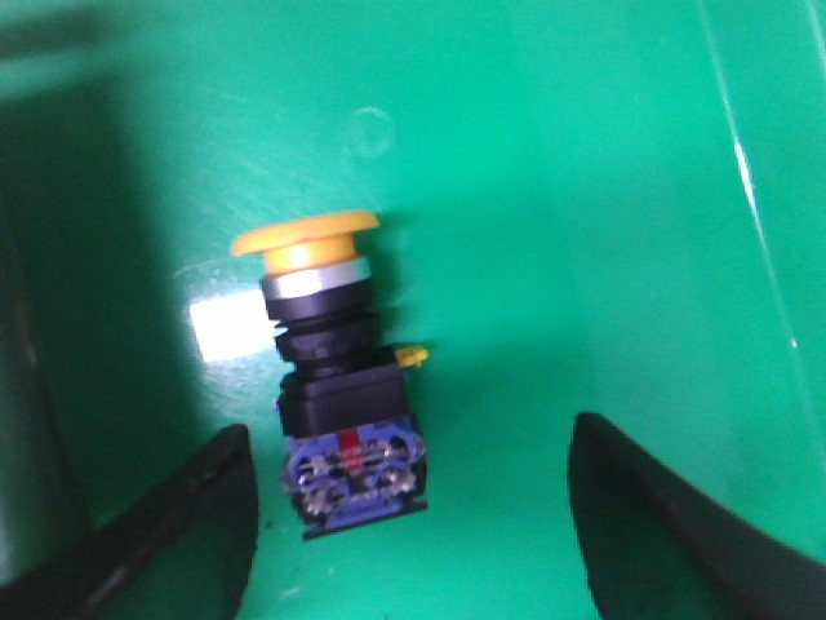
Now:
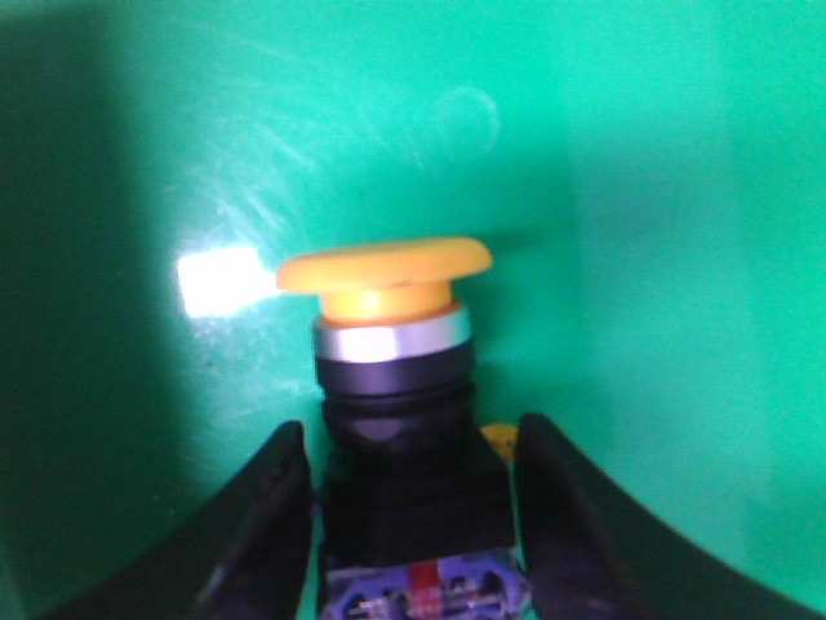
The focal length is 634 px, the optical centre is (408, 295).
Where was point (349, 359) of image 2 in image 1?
[285, 297]
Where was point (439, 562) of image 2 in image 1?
[358, 429]
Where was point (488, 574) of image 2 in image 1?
[394, 437]
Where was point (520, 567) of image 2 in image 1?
[416, 430]
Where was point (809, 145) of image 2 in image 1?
[619, 136]
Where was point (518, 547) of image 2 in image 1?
[415, 422]
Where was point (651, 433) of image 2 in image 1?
[524, 354]
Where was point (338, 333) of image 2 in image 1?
[277, 280]
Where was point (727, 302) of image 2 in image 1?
[570, 254]
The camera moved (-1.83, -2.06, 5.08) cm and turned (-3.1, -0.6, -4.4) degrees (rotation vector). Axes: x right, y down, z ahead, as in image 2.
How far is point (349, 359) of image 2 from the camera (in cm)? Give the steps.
Same point in image 1: (285, 297)
Lens distortion: small
Without the rotation = (285, 297) rotated by (3.1, 0.6, 4.4) degrees = (293, 254)
Disparity in y = 254 - 359 = -105 px
Pixels from centre = 254 - 295 = -41 px
Depth = (focal length · move down - pixels from centre · move ahead) / disparity = (634 · (-2.06) - (-41) · 5.08) / (-105) = (-1306.04 - (-208.28)) / (-105) = -1097.76 / (-105) = 10.5 cm
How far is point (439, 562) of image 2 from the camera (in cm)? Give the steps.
Same point in image 1: (358, 429)
Lens distortion: small
Without the rotation = (358, 429) rotated by (3.1, 0.6, 4.4) degrees = (356, 390)
Disparity in y = 390 - 562 = -172 px
Pixels from centre = 390 - 295 = 95 px
Depth = (focal length · move down - pixels from centre · move ahead) / disparity = (634 · (-2.06) - 95 · 5.08) / (-172) = (-1306.04 - 482.6) / (-172) = -1788.64 / (-172) = 10.4 cm
